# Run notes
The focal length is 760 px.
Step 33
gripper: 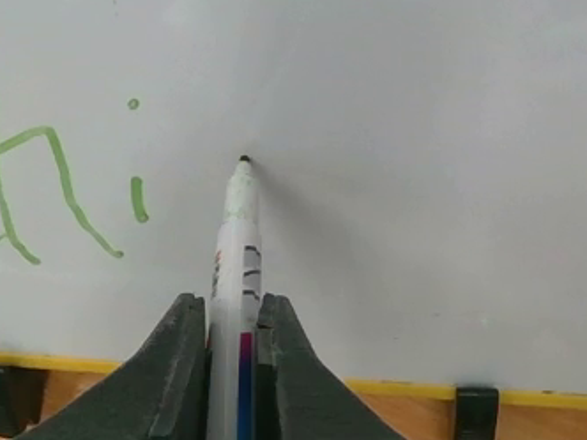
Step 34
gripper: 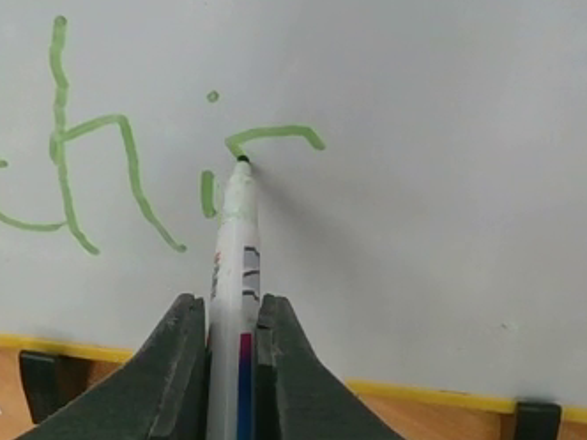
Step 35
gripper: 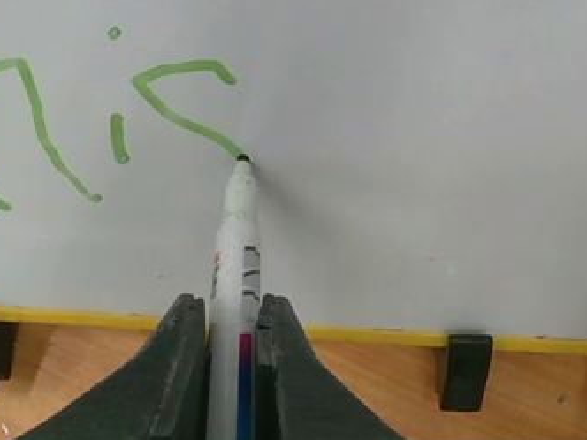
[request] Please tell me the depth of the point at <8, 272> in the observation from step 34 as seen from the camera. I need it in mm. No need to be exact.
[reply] About 237 mm.
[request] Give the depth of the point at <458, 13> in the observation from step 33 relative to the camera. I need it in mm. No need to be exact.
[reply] About 172 mm.
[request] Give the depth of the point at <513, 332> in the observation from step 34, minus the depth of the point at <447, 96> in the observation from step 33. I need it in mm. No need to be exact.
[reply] 36 mm.
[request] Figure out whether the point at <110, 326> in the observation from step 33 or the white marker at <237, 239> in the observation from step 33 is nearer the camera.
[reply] The white marker at <237, 239> in the observation from step 33.
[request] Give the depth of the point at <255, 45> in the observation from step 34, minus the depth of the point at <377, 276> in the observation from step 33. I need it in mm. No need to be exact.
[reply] -40 mm.
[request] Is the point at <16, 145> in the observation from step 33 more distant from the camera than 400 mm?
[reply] No.
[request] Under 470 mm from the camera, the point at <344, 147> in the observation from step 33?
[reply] Yes.
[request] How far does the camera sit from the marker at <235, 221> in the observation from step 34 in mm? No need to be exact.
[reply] About 172 mm.
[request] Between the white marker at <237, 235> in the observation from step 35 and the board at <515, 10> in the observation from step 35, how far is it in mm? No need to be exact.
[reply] About 79 mm.
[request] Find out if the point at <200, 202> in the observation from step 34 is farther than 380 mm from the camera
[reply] No.
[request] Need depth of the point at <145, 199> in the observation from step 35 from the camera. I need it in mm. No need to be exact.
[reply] About 208 mm.
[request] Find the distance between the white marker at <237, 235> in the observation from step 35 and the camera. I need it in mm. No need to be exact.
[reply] About 167 mm.
